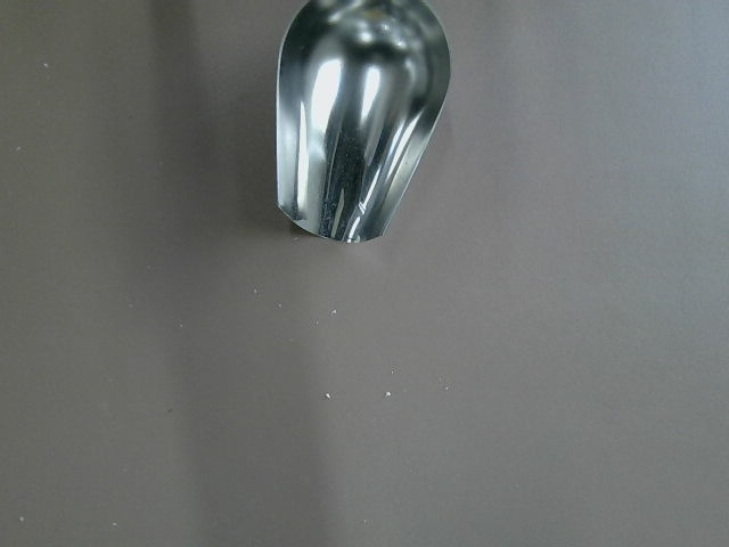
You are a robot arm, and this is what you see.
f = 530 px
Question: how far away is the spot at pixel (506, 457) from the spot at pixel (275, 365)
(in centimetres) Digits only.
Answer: 16.3

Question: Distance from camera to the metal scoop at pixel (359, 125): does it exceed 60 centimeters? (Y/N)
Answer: N

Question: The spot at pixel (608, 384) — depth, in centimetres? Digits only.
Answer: 33.8

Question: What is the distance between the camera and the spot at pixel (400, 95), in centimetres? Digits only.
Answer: 30.5

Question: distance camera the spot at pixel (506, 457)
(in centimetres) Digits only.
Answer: 34.4

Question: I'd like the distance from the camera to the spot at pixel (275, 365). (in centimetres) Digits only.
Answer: 34.6

